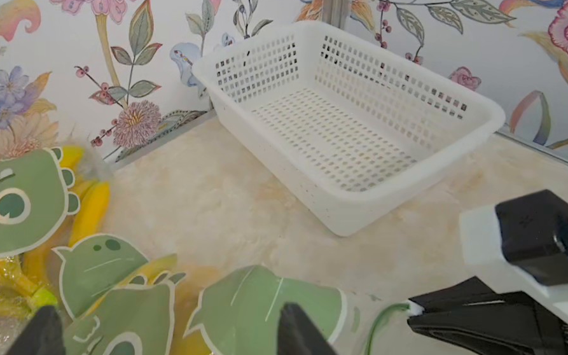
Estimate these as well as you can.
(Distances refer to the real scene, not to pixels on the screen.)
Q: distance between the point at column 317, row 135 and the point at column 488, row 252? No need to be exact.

roughly 46 centimeters

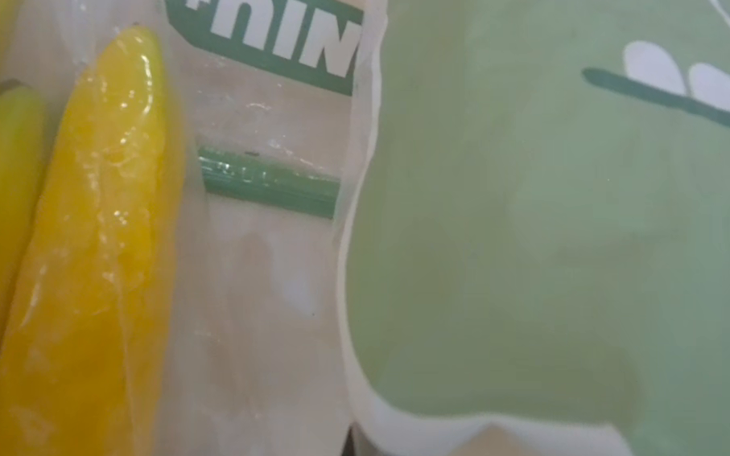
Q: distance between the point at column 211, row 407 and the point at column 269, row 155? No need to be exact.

roughly 7 centimeters

